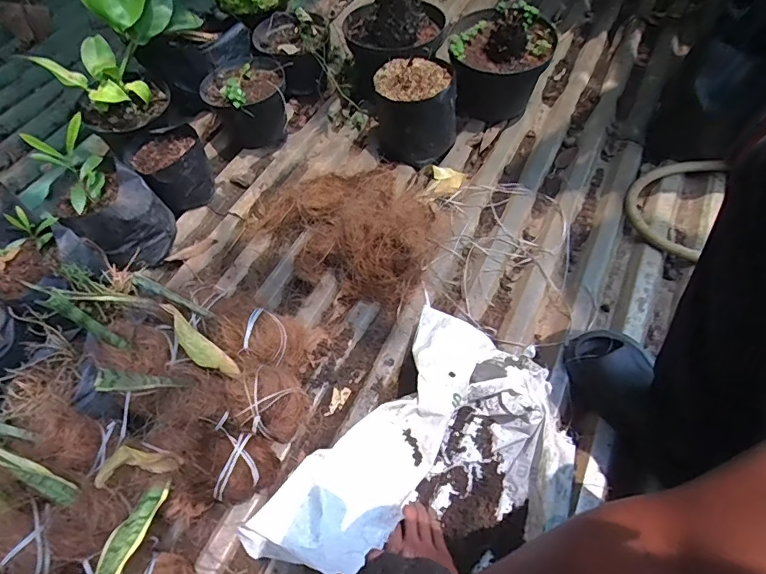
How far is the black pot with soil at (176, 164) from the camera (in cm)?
91.6
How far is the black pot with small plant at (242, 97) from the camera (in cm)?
99.8
